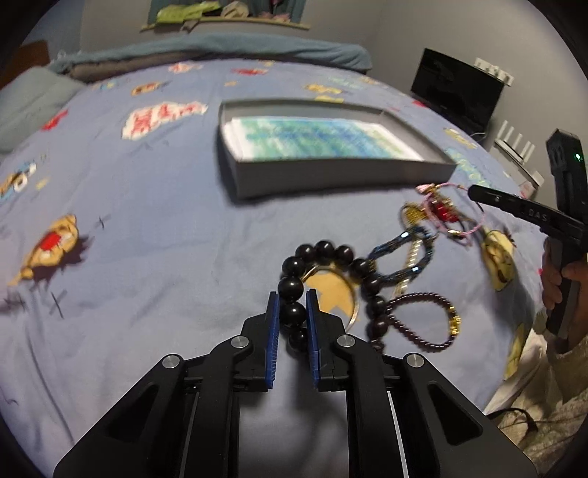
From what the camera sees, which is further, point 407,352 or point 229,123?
point 229,123

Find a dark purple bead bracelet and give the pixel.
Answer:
[423,320]

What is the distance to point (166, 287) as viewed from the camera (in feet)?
0.393

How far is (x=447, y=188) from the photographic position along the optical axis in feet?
0.852

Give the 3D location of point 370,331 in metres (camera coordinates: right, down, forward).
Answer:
(0.050, 0.058, 0.134)

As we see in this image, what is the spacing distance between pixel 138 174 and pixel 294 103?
0.246 m

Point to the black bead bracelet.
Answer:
(323, 252)

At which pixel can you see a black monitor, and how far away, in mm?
[456, 96], 1001 mm

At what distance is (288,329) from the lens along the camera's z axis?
4.71 inches

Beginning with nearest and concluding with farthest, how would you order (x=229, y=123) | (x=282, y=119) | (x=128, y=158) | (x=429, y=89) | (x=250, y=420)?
(x=250, y=420), (x=128, y=158), (x=229, y=123), (x=282, y=119), (x=429, y=89)

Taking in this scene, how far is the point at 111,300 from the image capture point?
101 mm

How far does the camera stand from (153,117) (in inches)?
11.07

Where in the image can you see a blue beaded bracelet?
(401, 257)

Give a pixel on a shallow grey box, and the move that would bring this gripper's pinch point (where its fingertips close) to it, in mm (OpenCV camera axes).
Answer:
[331,173], offset (33, -96, 60)

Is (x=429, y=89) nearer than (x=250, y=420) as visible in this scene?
No

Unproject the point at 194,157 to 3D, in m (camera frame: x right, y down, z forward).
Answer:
(-0.109, -0.094, 0.220)

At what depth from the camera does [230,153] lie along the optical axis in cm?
17.0

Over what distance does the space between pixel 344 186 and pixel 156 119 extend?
31.4cm

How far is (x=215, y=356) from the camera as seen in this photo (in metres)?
0.066

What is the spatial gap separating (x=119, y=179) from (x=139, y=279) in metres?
0.143

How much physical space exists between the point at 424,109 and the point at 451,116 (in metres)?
0.792

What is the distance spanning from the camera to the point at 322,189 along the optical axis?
202 mm
